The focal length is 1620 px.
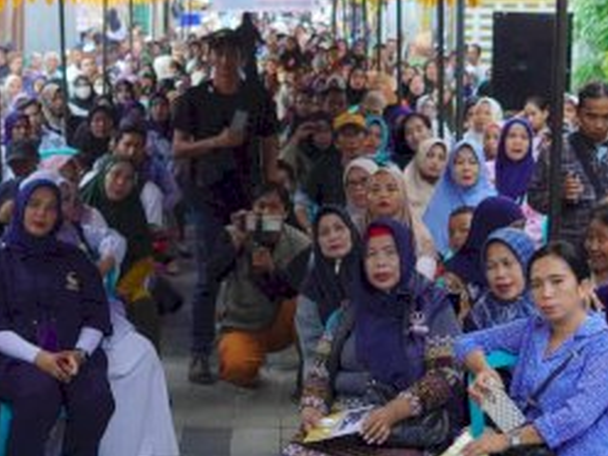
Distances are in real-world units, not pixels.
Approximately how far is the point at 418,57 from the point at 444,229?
19.5 metres

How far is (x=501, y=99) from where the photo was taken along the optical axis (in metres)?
16.1

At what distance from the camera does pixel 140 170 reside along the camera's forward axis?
966 cm

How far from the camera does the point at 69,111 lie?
52.4 ft

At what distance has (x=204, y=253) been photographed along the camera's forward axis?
30.4 ft

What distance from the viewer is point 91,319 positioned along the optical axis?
6.62 meters

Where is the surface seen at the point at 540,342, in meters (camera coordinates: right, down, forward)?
(0.74, 0.36, 5.21)

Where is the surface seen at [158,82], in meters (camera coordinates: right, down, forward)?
(-1.83, -1.83, 20.34)

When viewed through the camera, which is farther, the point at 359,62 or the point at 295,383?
the point at 359,62

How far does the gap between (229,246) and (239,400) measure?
0.82m

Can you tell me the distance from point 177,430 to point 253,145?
2.68 meters

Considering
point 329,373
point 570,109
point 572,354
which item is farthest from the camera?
point 570,109

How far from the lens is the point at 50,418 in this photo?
20.8ft

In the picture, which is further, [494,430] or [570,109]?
[570,109]

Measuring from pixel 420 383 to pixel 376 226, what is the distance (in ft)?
2.11

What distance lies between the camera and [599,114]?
7648 mm

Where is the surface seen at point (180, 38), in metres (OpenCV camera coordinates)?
(-3.03, -4.66, 39.79)

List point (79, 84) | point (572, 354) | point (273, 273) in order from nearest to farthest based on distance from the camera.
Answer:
1. point (572, 354)
2. point (273, 273)
3. point (79, 84)

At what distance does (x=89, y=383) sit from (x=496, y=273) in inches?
70.2

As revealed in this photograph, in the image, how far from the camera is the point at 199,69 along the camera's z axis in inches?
947

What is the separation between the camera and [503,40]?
16037 millimetres

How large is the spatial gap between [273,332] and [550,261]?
12.3ft

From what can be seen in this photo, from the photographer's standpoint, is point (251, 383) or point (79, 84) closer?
point (251, 383)
